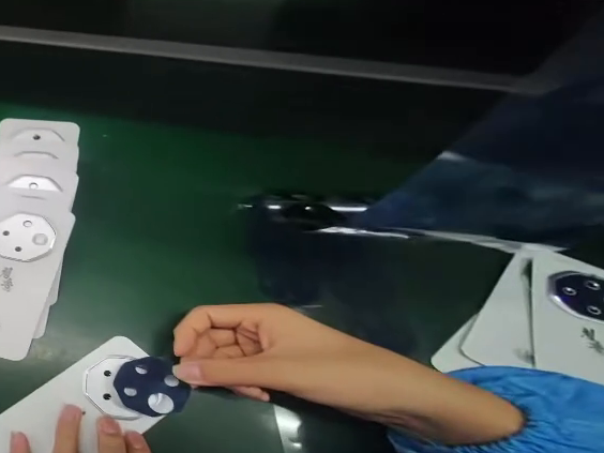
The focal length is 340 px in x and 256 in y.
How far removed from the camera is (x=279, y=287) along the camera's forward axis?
0.362 meters

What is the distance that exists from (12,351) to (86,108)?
16.57 inches

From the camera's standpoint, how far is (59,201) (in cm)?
24.9

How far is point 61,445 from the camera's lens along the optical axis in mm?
176

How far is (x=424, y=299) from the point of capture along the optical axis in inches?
16.51

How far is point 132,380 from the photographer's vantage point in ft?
0.742

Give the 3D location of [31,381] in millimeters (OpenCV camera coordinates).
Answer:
(-154, 150, 196)

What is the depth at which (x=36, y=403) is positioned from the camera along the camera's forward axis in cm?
18.9

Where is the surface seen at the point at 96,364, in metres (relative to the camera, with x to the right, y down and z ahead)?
(-0.116, 0.134, 0.229)

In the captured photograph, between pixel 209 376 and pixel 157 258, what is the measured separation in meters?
0.139

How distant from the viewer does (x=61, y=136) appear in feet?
0.901

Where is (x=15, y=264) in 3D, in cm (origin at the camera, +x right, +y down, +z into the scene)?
(-18.3, 3.3, 21.8)

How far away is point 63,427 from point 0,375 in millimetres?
65

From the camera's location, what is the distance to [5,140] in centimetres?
24.9

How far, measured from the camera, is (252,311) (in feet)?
0.897
